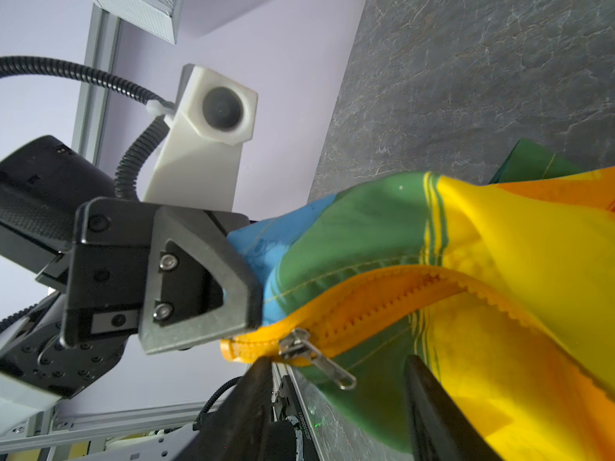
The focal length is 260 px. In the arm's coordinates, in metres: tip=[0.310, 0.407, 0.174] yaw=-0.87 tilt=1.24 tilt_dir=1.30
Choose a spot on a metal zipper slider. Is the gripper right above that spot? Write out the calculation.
Metal zipper slider: pixel (296, 345)
Where the gripper would land: (334, 370)
Error right in the image ≈ 0.004 m
Error up in the image ≈ 0.008 m
Image right, in the arm's axes = (cos(yaw), sin(yaw)) = (cos(-0.87), sin(-0.87)) = (0.645, -0.764)
Image up, in the arm's axes = (-sin(yaw), cos(yaw)) = (0.764, 0.645)
Move = error right × image right + error up × image up = 0.004 × (0.645, -0.764) + 0.008 × (0.764, 0.645) = (0.009, 0.002) m
New position = tip + move = (0.310, 0.407) + (0.009, 0.002) = (0.319, 0.409) m
Distance to move = √(0.009² + 0.002²) = 0.009 m
Lined up (within 0.02 m)? 0.009 < 0.02, so yes
